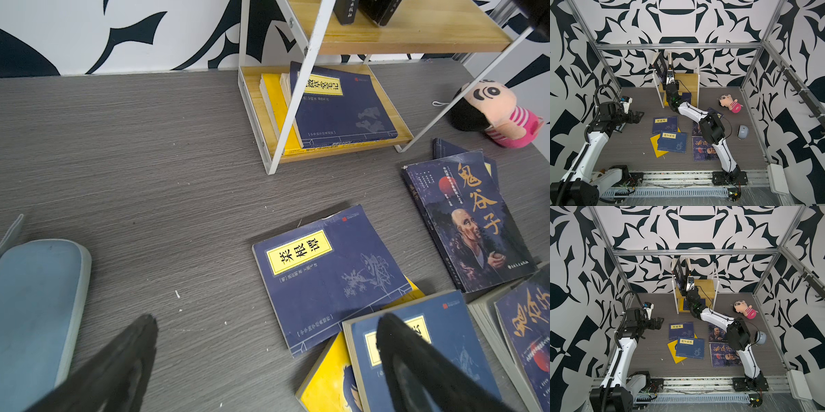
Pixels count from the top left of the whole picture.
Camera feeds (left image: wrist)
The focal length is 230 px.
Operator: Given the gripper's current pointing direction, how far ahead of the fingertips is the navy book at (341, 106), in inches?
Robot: 13.9
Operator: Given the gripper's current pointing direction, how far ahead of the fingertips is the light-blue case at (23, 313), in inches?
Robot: 3.5
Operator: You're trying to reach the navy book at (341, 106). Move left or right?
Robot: right
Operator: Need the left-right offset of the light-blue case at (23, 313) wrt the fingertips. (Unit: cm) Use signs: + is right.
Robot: -22.4
